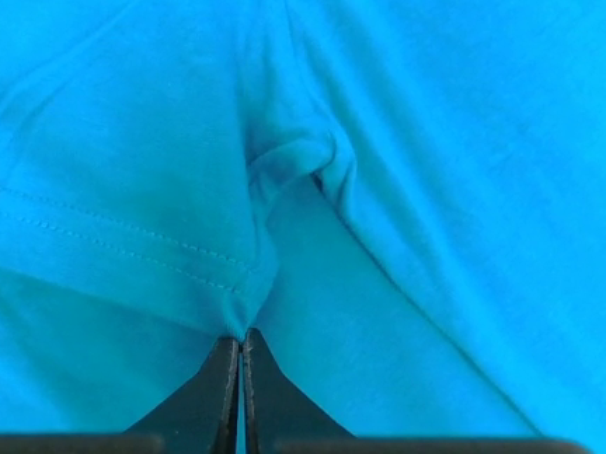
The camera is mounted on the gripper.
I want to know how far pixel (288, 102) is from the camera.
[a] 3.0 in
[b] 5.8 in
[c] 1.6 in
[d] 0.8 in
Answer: b
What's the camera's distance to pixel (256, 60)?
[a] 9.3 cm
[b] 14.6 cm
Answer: b
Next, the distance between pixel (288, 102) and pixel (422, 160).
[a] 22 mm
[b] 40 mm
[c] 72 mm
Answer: b
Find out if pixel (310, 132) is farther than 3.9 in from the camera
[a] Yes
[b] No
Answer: a
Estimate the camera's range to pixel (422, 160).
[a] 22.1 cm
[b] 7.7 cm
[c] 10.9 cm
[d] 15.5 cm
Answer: d
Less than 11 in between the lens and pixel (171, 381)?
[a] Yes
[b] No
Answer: a
